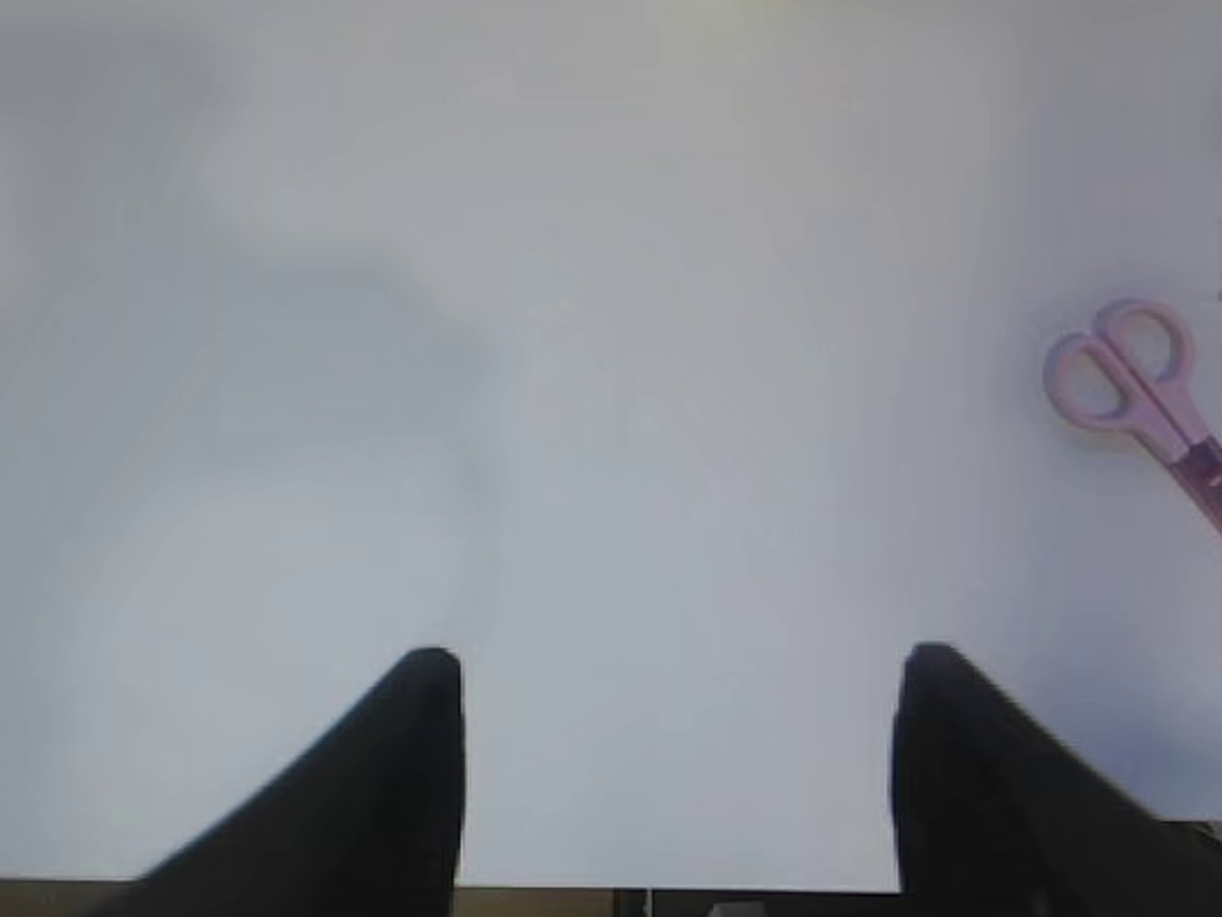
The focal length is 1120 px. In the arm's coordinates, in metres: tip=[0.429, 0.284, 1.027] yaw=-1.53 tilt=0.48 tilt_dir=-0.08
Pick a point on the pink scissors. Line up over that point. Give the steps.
Pink scissors: at (1186, 441)
Spot straight below the gripper: (621, 608)
Error right in the image ≈ 0.197 m
Error up in the image ≈ 0.059 m
Image right, in the arm's axes = (cos(yaw), sin(yaw)) = (cos(-1.53), sin(-1.53)) = (0.041, -0.999)
Image up, in the arm's axes = (-sin(yaw), cos(yaw)) = (0.999, 0.041)
Move = error right × image right + error up × image up = 0.197 × (0.041, -0.999) + 0.059 × (0.999, 0.041) = (0.067, -0.194) m
New position = tip + move = (0.429, 0.284) + (0.067, -0.194) = (0.496, 0.090) m
Length of the move = √(0.067² + (-0.194)²) = 0.205 m
Lined up already (within 0.02 m)? 0.205 ≥ 0.02, so no
